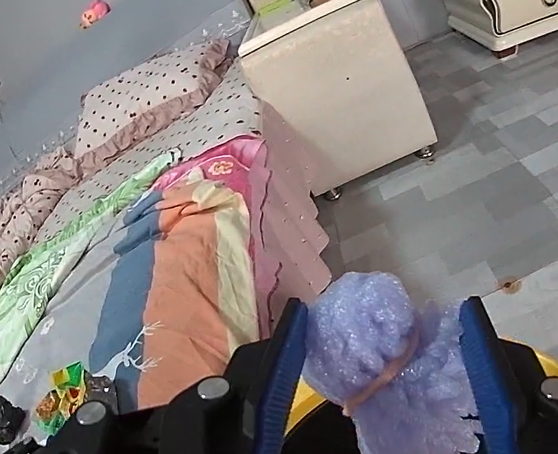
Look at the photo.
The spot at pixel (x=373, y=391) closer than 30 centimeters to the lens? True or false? true
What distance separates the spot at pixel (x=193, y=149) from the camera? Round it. 115 centimeters
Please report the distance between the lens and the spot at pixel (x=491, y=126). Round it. 130 centimeters
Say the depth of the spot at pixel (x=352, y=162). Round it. 137 centimeters
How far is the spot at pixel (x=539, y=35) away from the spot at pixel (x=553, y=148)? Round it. 82 centimeters
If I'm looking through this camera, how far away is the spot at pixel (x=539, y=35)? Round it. 148 centimeters
